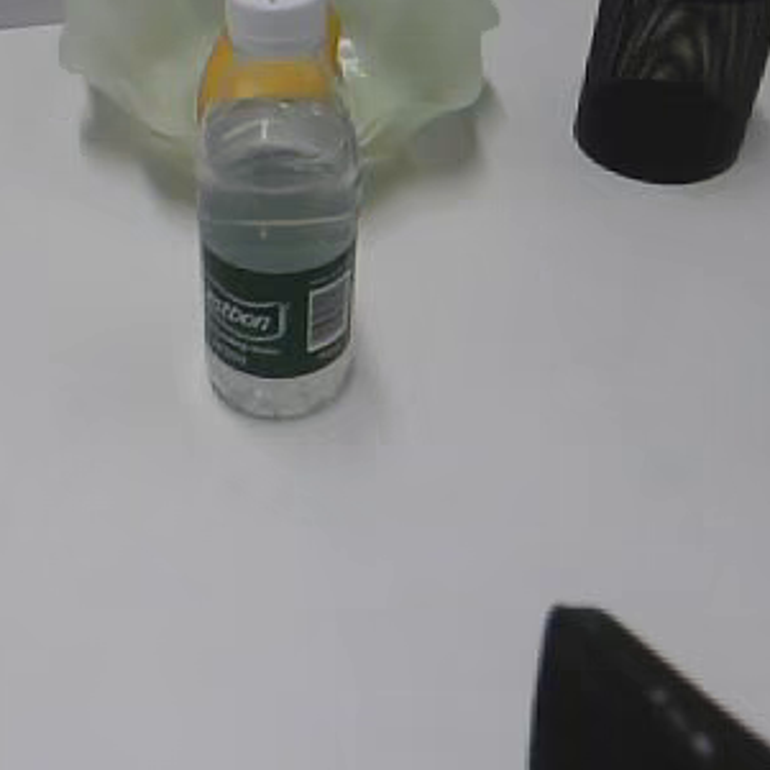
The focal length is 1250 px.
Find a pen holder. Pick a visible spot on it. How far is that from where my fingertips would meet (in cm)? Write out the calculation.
Where the fingertips would meet: pixel (236, 693), depth ≈ 12.0 cm
Pen holder: pixel (686, 42), depth ≈ 55.6 cm
Forward = object depth − fingertip depth = 55.6 − 12.0 = 43.6 cm
Right of the fingertips ≈ 20.6 cm
Down from the fingertips ≈ -17.2 cm
Straight-line distance = √(forward² + right² + down²) = √(43.6² + 20.6² + (-17.2)²) = 51.2 cm
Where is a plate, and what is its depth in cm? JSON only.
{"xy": [139, 21], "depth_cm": 65.8}
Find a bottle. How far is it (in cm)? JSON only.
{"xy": [282, 226], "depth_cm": 42.9}
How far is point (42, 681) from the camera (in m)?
0.41
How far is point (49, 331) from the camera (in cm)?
53.5
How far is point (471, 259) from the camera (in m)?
0.56
